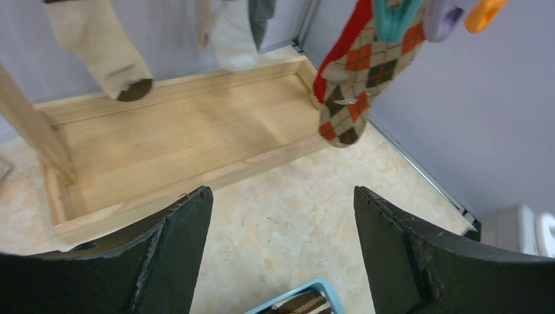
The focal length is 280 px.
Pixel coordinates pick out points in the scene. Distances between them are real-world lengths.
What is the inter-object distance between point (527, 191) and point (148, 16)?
33.27 inches

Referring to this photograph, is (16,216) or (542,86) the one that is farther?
(542,86)

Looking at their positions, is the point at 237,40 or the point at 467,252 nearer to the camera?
the point at 467,252

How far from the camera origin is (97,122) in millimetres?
522

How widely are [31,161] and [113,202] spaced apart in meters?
0.154

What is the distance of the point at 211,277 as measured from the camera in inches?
17.48

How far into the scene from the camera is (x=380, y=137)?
709mm

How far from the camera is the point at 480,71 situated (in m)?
0.566

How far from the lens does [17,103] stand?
12.40 inches

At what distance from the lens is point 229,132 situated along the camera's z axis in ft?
1.939

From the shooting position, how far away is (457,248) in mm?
70

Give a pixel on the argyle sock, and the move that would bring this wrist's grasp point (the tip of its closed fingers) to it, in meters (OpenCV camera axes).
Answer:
[347,91], offset (0.086, -0.106, 0.226)

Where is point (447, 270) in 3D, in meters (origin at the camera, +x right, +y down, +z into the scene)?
(0.038, 0.026, 0.064)

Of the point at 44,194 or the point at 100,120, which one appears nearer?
the point at 44,194

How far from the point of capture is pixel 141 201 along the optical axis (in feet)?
1.408

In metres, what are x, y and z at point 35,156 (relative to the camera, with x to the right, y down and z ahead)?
(-0.411, -0.002, 0.466)

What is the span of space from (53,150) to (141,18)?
0.274 metres

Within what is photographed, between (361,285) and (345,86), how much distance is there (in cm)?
35.2
